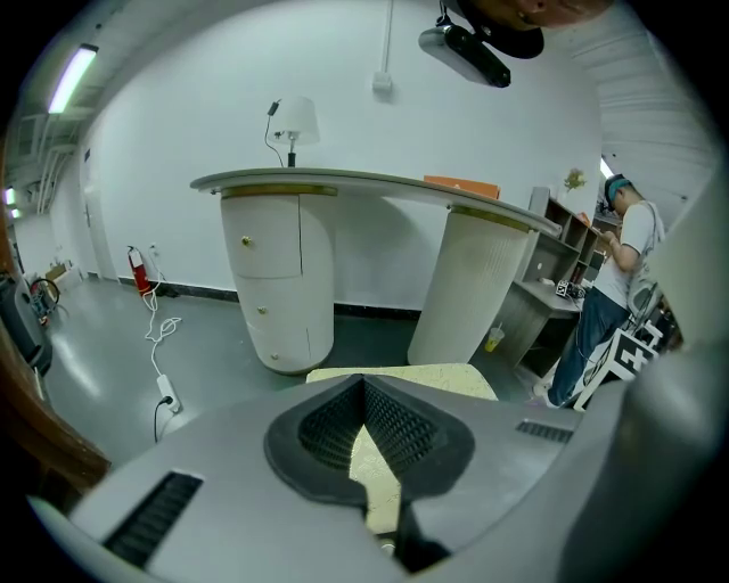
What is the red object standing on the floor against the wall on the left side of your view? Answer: It looks like a fire extinguisher.
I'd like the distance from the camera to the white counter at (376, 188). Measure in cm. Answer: 36.1 centimeters
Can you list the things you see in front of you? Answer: I can see a white desk with a lamp on it, a fire extinguisher, a white power strip and cable, a shelving unit, a cup on the floor, and a person standing on the right.
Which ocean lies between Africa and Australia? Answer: The Indian Ocean.
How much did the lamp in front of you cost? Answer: I can't tell its price from a photo.
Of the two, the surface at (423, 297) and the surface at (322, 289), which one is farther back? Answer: the surface at (423, 297)
